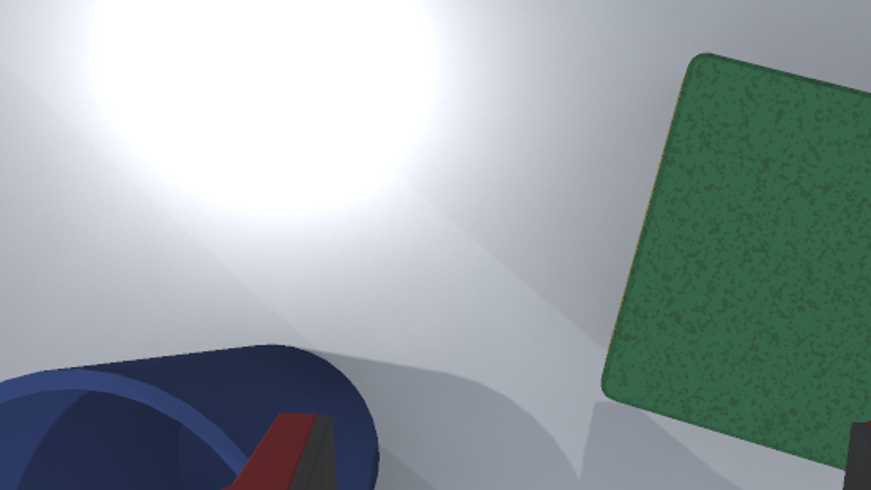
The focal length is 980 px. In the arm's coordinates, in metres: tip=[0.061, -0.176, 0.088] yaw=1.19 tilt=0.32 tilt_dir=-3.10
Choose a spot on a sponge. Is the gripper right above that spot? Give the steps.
Sponge: at (822, 271)
Where the gripper would land: (610, 357)
Gap right in the image ≈ 0.038 m
Gap up in the image ≈ 0.023 m
Image right, in the arm's axes = (cos(yaw), sin(yaw)) = (cos(1.19), sin(1.19)) = (0.372, 0.928)
Image up, in the arm's axes = (-sin(yaw), cos(yaw)) = (-0.928, 0.372)
Move = gap right * image right + gap up * image up = 0.038 * (0.372, 0.928) + 0.023 * (-0.928, 0.372) = (-0.007, 0.044) m
Target = tip + move = (0.061, -0.176) + (-0.007, 0.044) = (0.054, -0.132) m
Length of the move = sqrt((-0.007)^2 + 0.044^2) = 0.045 m
Lined up (within 0.02 m)? 0.045 >= 0.02, so no
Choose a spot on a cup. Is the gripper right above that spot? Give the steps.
Cup: at (158, 452)
Where the gripper would land: (610, 357)
Gap right in the image ≈ -0.097 m
Gap up in the image ≈ -0.023 m
Image right, in the arm's axes = (cos(yaw), sin(yaw)) = (cos(1.19), sin(1.19)) = (0.372, 0.928)
Image up, in the arm's axes = (-sin(yaw), cos(yaw)) = (-0.928, 0.372)
Move = gap right * image right + gap up * image up = -0.097 * (0.372, 0.928) + (-0.023) * (-0.928, 0.372) = (-0.015, -0.099) m
Target = tip + move = (0.061, -0.176) + (-0.015, -0.099) = (0.046, -0.275) m
Length of the move = sqrt((-0.015)^2 + (-0.099)^2) = 0.100 m
Lined up (within 0.02 m)? 0.100 >= 0.02, so no
